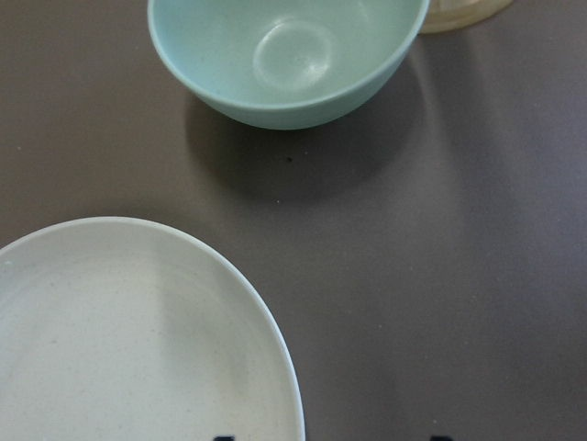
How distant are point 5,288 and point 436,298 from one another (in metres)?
0.219

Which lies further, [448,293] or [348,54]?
[348,54]

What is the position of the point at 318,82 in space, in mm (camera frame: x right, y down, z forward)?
(13, -77, 238)

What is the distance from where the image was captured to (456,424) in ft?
0.621

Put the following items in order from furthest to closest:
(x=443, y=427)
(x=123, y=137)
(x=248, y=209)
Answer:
(x=123, y=137) > (x=248, y=209) > (x=443, y=427)

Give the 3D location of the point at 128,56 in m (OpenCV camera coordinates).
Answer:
(-0.107, -0.104, 0.272)

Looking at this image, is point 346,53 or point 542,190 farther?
point 346,53

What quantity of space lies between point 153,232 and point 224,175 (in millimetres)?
51

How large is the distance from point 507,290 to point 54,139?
0.270 meters

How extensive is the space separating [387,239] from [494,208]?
0.056 m

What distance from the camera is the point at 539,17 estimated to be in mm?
243

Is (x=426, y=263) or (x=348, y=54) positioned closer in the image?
(x=426, y=263)

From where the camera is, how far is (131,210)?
0.792 ft

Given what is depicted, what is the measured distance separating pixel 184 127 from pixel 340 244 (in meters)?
0.117

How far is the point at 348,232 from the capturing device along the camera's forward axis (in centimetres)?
22.1

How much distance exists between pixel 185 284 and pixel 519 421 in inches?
6.63

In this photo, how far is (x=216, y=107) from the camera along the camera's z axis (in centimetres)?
19.4

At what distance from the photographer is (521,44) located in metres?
0.240

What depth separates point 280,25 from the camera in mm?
250

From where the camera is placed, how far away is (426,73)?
242 millimetres

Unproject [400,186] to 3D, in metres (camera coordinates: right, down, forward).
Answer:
(0.056, -0.017, 0.225)

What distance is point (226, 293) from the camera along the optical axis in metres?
0.210

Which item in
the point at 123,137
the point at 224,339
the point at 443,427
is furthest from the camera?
the point at 123,137
